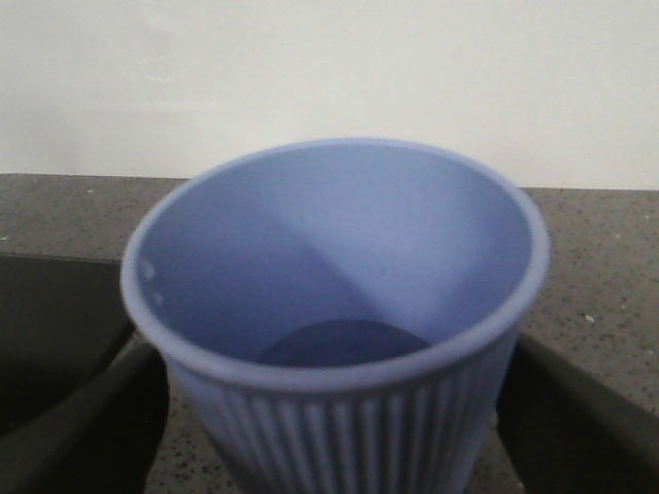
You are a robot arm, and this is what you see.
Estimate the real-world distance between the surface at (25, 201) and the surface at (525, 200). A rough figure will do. 360 mm
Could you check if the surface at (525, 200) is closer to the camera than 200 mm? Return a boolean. true
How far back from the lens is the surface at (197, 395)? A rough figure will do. 73 mm
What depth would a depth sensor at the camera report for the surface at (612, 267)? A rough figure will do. 254 mm
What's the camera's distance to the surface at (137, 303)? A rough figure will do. 82 mm
